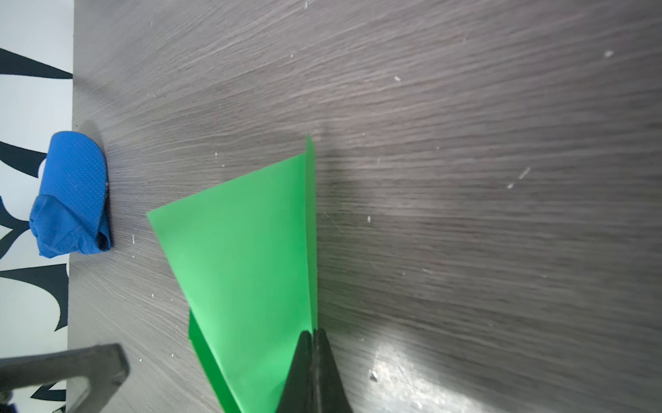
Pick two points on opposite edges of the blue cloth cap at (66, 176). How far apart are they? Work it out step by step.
True size: about 15.1 cm
Opposite edges: (65, 132), (70, 251)
Apparent size = sqrt((70 - 65)^2 + (251 - 132)^2) = 119 px
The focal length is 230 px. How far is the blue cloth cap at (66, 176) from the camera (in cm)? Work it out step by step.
Depth = focal length * true size / apparent size = 230 * 15.1 / 119 = 29.2 cm
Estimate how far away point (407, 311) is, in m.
0.10
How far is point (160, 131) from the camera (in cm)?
22.4
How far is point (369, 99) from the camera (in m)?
0.12
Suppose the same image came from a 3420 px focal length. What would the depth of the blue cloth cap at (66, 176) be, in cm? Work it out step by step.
Depth = focal length * true size / apparent size = 3420 * 15.1 / 119 = 434.0 cm
